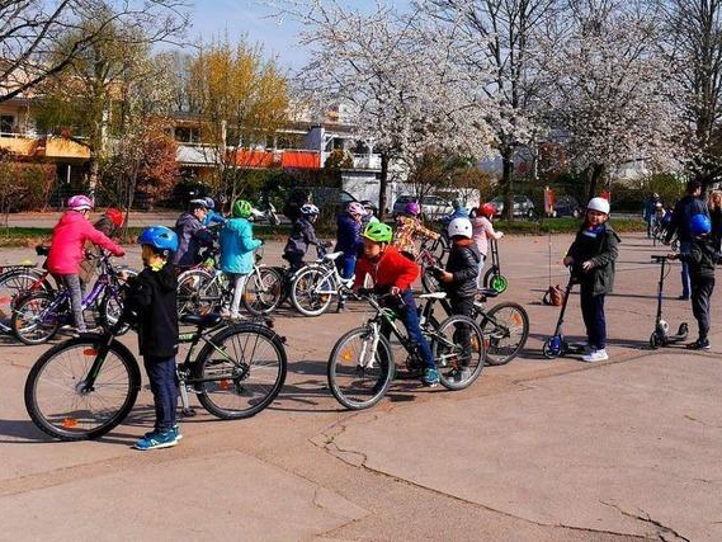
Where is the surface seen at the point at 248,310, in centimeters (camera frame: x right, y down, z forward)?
(-160, 56, 1223)

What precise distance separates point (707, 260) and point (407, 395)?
15.5 feet

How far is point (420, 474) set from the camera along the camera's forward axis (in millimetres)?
5721

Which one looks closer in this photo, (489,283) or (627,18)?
(489,283)

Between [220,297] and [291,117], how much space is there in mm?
30584

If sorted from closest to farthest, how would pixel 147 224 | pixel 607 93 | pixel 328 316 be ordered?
pixel 328 316 → pixel 147 224 → pixel 607 93

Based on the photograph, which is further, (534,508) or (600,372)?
(600,372)

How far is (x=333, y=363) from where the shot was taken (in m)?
7.02

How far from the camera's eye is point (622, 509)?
17.0 ft

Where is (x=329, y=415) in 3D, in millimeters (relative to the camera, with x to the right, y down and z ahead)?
(-263, 1197, 7124)

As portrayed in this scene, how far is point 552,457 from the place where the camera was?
6.12 meters

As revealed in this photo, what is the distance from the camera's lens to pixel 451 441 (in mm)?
6461

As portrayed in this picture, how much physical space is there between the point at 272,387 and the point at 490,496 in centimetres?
235

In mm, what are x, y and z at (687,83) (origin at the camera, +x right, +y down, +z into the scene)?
(15857, -9133, 41958)

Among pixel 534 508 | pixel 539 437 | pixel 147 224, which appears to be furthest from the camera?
pixel 147 224

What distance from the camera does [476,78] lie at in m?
34.2

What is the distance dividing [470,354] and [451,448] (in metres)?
1.89

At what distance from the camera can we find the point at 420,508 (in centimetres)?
511

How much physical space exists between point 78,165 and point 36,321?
4781 cm

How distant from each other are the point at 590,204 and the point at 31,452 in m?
6.37

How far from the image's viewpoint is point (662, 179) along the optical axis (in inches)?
1850

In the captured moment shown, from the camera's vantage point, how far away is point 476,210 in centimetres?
1463

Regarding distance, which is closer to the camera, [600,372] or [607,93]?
[600,372]
